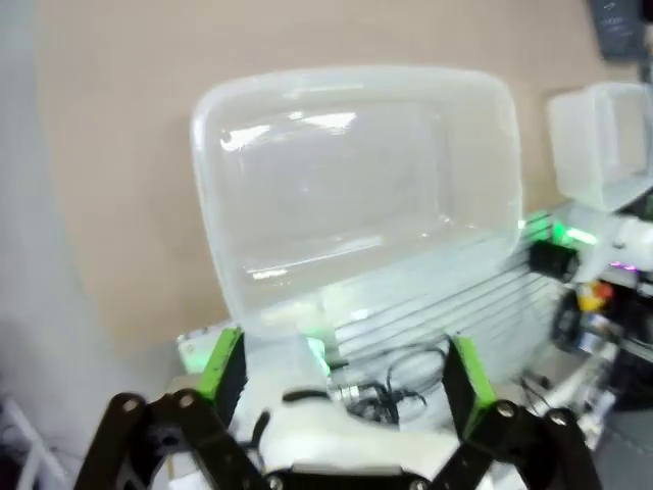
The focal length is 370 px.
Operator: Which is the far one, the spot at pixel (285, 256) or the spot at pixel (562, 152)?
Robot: The spot at pixel (562, 152) lies farther out.
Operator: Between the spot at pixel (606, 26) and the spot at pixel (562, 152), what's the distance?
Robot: My estimate is 0.362 m.
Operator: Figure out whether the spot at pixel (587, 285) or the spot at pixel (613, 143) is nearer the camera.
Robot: I'd say the spot at pixel (613, 143).
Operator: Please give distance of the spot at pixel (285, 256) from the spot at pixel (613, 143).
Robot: Estimated: 0.745 m.
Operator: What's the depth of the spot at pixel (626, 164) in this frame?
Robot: About 0.651 m from the camera.
